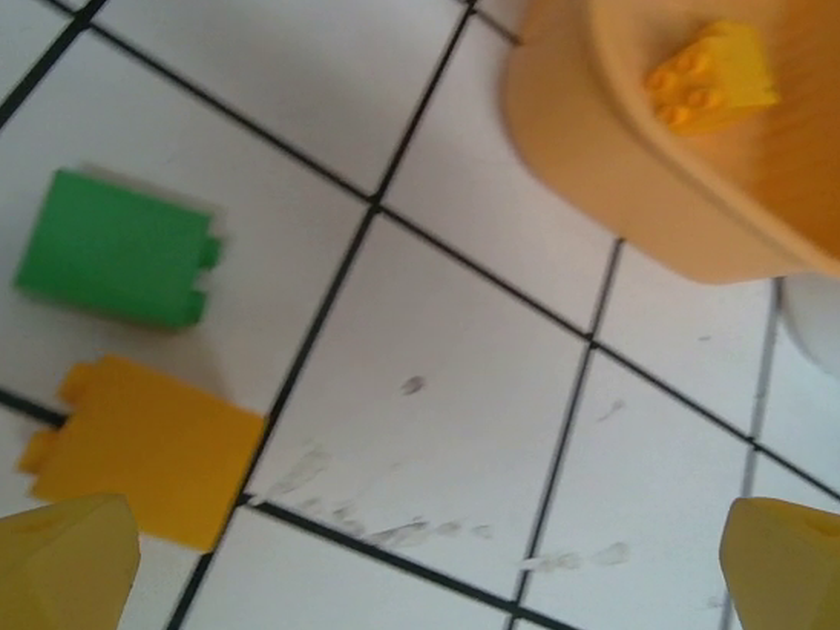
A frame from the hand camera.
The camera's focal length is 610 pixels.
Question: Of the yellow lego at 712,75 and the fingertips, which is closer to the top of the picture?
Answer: The yellow lego at 712,75

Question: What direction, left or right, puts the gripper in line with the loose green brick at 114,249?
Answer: Left

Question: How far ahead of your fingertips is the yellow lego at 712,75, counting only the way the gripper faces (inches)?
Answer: 7.9 inches

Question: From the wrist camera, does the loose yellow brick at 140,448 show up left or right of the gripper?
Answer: Left

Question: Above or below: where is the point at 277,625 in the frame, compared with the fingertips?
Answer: Below

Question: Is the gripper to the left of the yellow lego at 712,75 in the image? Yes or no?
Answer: Yes

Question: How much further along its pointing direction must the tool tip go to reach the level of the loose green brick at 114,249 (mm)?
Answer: 71 millimeters

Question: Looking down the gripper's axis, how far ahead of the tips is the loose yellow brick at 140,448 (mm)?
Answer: 41 millimeters

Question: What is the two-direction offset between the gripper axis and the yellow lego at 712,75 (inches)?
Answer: Right by 4.7 inches; up by 1.8 inches

